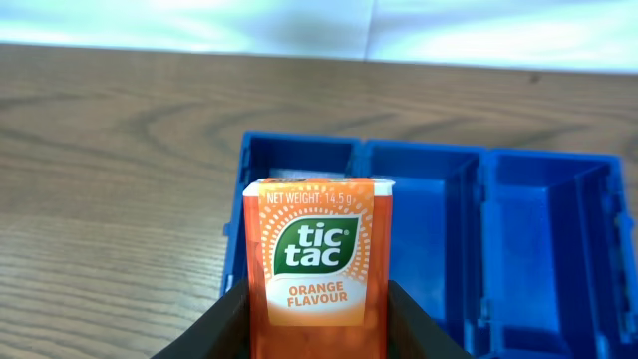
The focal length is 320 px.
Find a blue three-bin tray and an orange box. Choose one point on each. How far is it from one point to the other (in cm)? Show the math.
Blue three-bin tray: pixel (512, 265), depth ≈ 30.7 cm
Orange box: pixel (317, 218), depth ≈ 6.9 cm
Offset in the image plane ≈ 20.5 cm
Depth offset = 30.7 − 6.9 = 23.8 cm
Straight-line distance = √(offset in the image plane² + depth offset²) = √(20.5² + 23.8²) = 31.4 cm
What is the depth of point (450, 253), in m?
0.302
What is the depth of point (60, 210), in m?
0.346
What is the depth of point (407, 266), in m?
0.313
